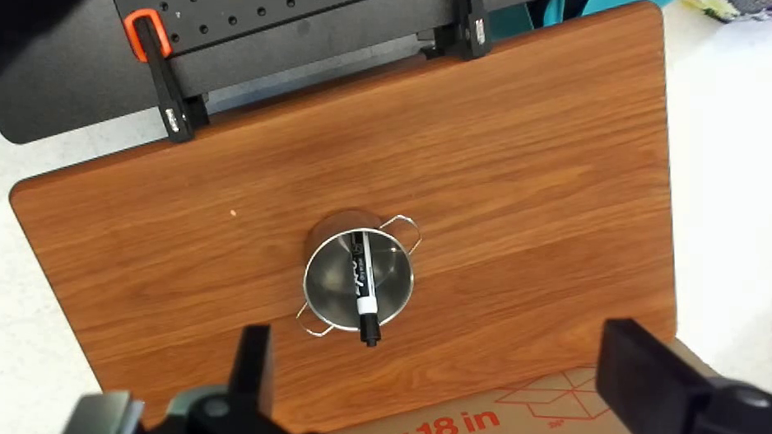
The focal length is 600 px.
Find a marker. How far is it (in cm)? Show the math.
Pixel: (357, 239)
Endpoints: (358, 232), (371, 345)
Span in pixels = √((371 − 358)² + (345 − 232)²) = 114 px
Physical span ≈ 10.4 cm
Distance = focal length × physical span / span in pixels = 600 × 10.4 / 114 = 54.7 cm
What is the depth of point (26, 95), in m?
0.53
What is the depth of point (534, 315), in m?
0.63
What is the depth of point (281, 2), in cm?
50.5
